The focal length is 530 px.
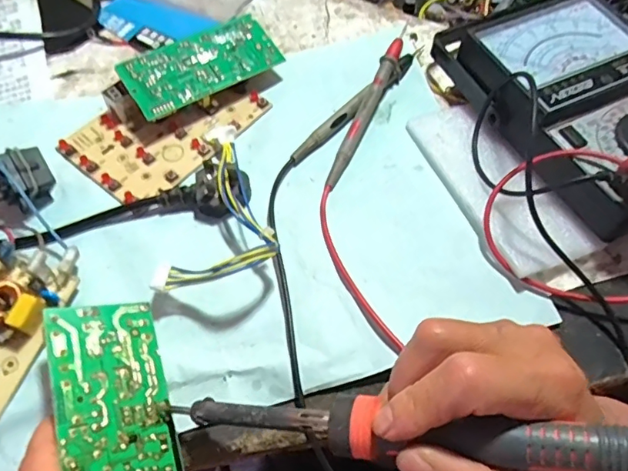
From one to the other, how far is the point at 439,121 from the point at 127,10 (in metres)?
0.269

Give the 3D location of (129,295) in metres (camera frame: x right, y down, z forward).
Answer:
(-0.108, 0.035, 0.310)

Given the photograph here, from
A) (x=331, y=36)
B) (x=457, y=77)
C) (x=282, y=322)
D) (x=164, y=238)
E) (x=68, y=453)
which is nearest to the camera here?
(x=68, y=453)

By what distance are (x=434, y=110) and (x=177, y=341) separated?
0.234m

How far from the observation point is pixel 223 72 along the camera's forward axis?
1.225ft

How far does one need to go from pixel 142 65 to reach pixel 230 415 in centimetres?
24.5

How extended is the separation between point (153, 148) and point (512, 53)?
0.250m

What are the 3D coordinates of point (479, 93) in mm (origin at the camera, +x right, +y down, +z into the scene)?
(112, -96, 359)

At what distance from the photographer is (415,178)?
0.351 meters

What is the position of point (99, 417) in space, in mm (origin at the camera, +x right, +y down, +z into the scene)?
(-103, 87, 255)

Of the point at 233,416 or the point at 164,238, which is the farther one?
the point at 164,238

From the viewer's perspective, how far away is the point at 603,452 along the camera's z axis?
191mm

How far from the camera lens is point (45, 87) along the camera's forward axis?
39.1 cm

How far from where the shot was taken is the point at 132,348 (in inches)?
11.09

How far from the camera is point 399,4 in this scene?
1.429 ft

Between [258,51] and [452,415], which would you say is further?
[258,51]

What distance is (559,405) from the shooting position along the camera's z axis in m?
0.203

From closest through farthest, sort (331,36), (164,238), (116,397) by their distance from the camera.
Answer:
(116,397) → (164,238) → (331,36)

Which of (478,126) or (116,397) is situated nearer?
(116,397)

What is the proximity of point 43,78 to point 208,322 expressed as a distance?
23.5 cm

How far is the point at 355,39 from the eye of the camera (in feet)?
1.347

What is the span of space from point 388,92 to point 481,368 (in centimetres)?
24.9

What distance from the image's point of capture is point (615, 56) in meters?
0.340
